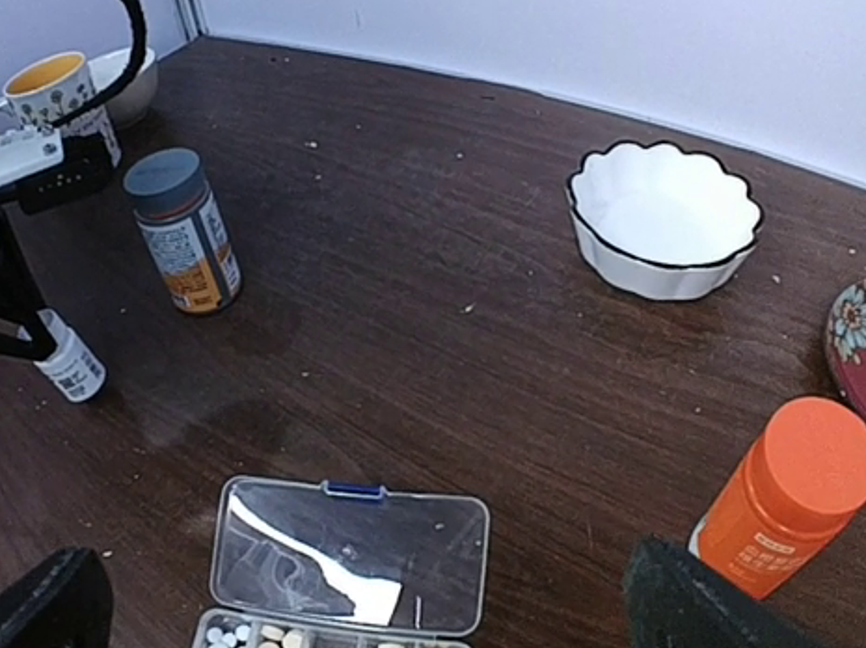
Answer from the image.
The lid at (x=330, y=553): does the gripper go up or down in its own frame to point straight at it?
Down.
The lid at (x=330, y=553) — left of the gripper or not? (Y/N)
Y.
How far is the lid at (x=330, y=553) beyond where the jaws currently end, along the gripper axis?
Roughly 0.133 metres.
